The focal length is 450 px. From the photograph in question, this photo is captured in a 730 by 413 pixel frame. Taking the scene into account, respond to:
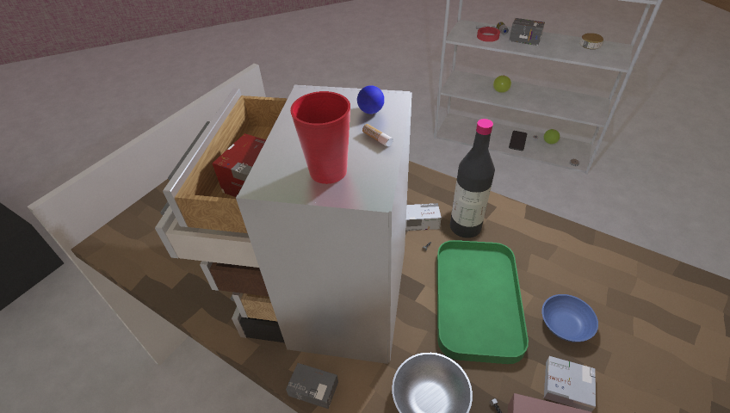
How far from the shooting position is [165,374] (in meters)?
1.492

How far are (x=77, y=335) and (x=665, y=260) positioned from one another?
6.030 ft

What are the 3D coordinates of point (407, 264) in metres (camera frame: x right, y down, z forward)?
(0.097, 0.132, 1.015)

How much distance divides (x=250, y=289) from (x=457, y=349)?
410mm

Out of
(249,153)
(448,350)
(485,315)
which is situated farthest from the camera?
(485,315)

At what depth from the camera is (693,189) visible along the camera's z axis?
79.17 inches

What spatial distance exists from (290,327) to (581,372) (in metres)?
0.529

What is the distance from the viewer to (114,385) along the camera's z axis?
1.474 meters

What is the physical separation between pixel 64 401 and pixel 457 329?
133.2cm

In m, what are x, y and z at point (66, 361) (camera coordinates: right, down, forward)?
(-1.023, 0.533, 1.536)

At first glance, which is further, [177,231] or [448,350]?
[448,350]

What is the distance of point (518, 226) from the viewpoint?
1082 millimetres

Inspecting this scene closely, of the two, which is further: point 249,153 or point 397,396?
point 397,396

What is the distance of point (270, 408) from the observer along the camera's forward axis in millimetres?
1404

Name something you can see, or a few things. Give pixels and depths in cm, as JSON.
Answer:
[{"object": "bottle", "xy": [473, 185], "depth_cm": 94.3}, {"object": "box", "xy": [570, 384], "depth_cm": 78.8}, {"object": "ball", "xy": [370, 99], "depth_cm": 67.3}, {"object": "bowl", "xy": [570, 317], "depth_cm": 90.3}]

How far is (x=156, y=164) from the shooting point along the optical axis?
1.200 metres

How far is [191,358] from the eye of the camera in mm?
1530

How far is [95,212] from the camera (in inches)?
43.30
